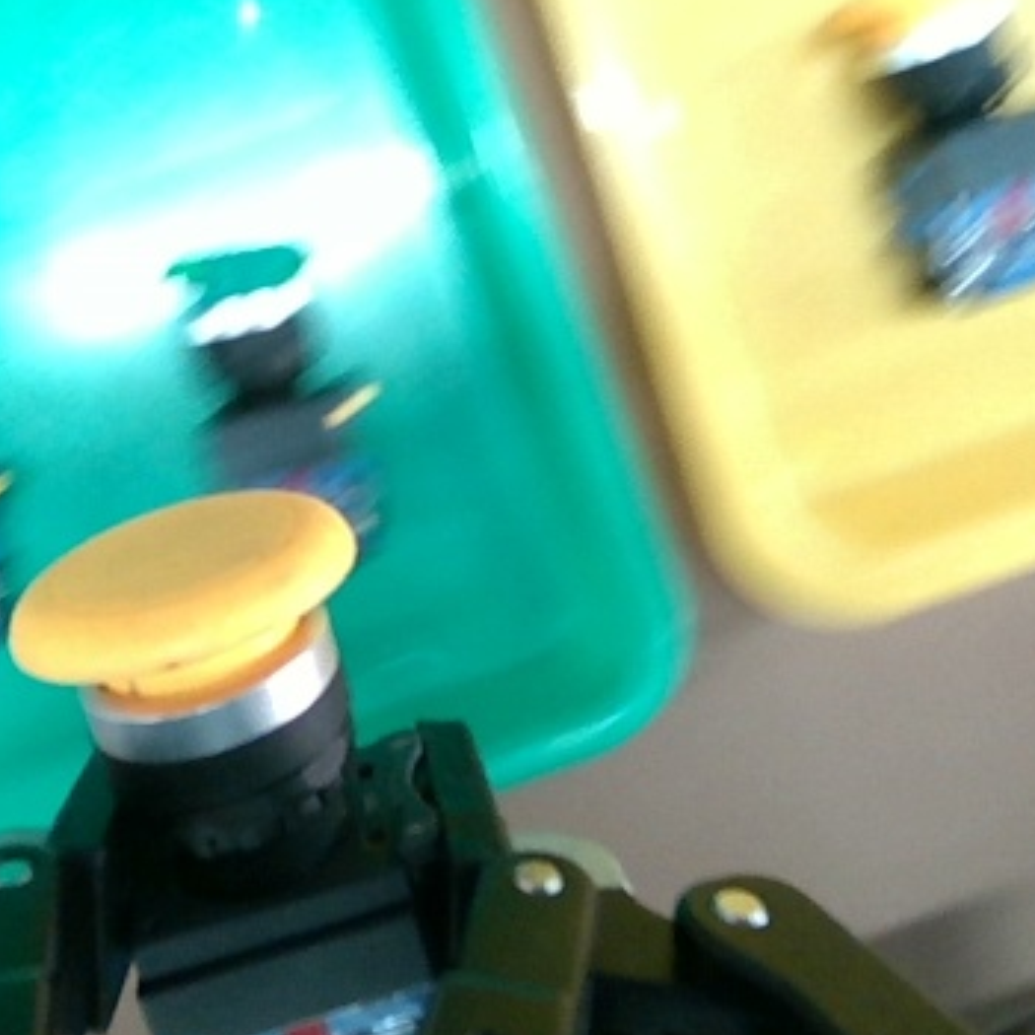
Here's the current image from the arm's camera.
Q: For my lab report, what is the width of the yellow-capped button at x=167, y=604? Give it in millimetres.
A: 41 millimetres wide.
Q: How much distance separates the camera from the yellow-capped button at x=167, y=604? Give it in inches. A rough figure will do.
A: Depth: 5 inches.
